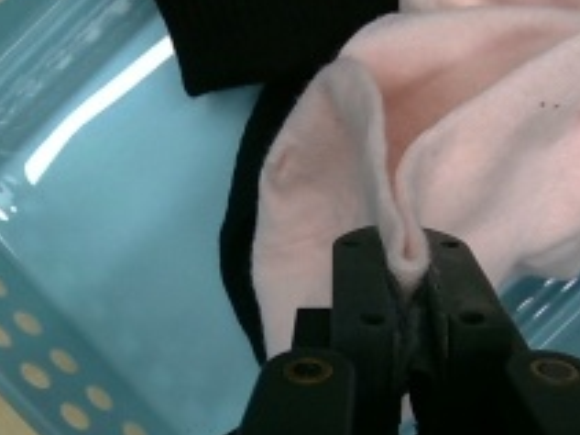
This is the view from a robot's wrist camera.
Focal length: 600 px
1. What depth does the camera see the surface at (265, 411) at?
Approximately 2.6 in
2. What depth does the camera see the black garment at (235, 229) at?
Approximately 7.1 in
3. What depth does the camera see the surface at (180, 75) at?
Approximately 7.8 in
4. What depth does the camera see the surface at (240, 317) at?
Approximately 7.4 in
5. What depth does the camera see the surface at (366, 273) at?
Approximately 3.8 in
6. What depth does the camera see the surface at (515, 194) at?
Approximately 5.2 in
